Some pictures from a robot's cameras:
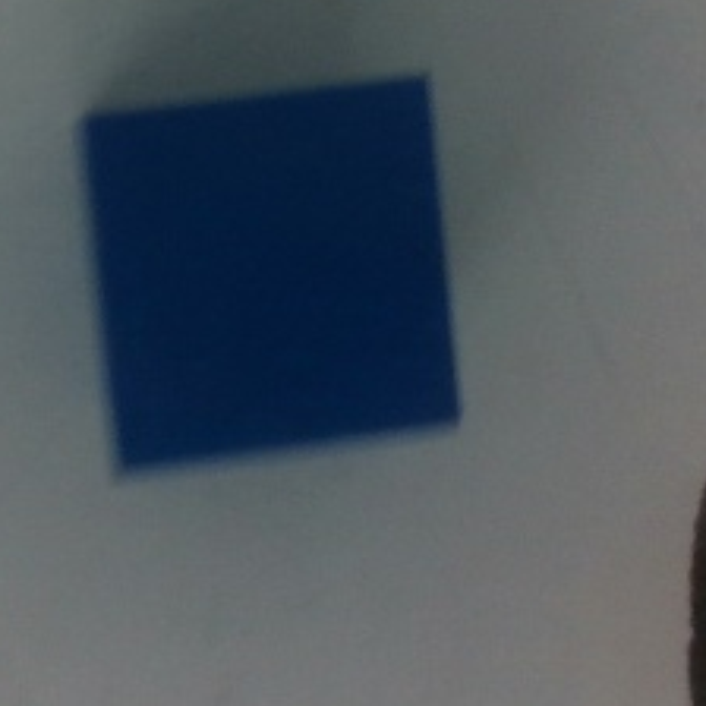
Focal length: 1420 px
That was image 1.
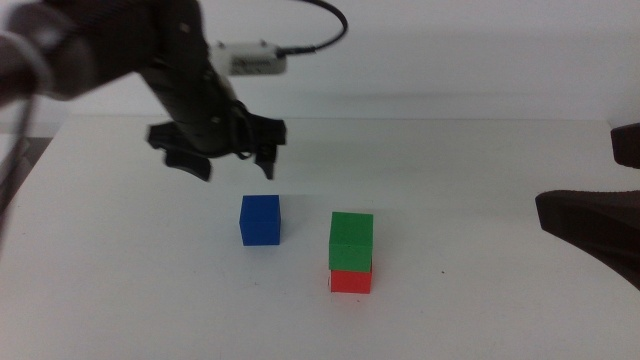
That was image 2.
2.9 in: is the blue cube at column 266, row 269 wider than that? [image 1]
No
